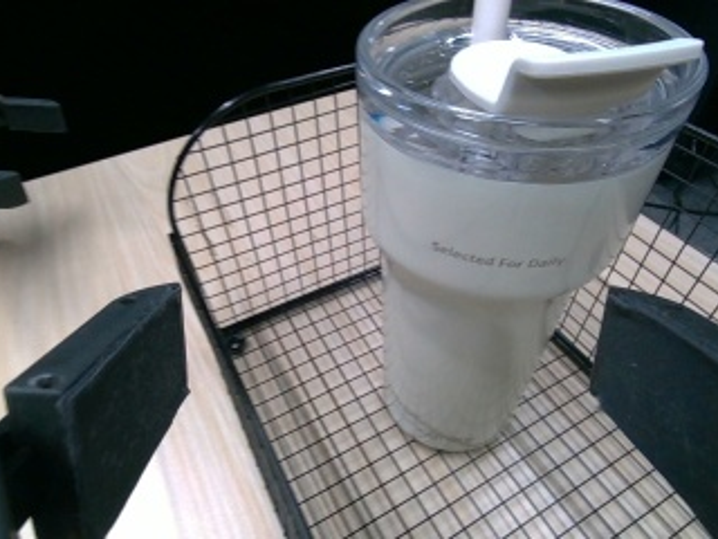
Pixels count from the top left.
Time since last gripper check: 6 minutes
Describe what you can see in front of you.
A white tumbler with a clear lid and a straw stands in a black wire mesh basket. The basket rests on a light wood-grain surface, and the background is dark. Two dark gripper fingers reach in from the left and right.
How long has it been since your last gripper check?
6 minutes
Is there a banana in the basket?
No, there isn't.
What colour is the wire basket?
Black
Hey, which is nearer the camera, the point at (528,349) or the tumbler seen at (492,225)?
tumbler seen at (492,225)
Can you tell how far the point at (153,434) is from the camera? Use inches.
3.0
